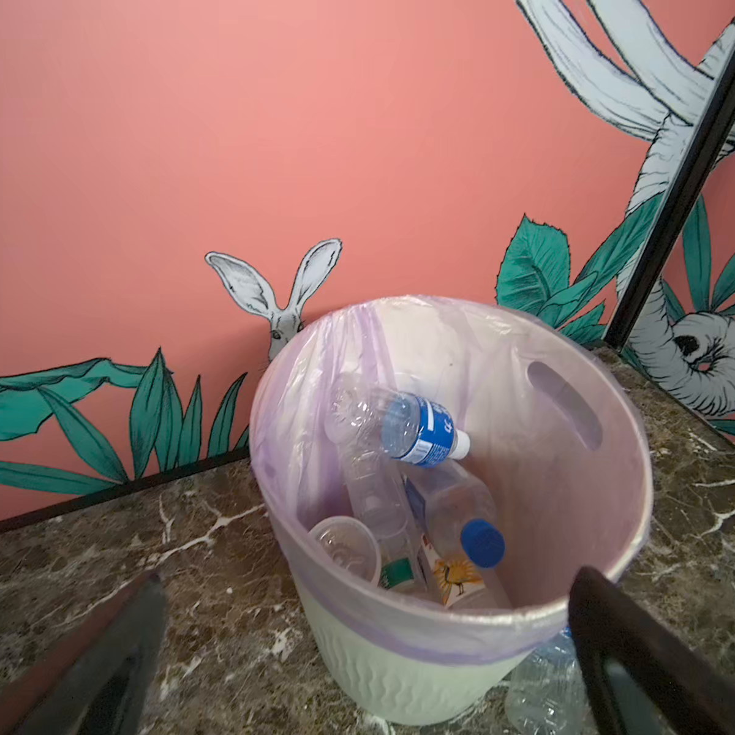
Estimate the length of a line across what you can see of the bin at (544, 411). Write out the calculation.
Physical size ≈ 25.1 cm
Opposite edges: (305, 329), (559, 629)
Size in pixels = √((559 - 305)² + (629 - 329)²) = 393 px
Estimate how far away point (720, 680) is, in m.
0.064
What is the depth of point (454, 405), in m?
0.436
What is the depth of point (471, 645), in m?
0.207
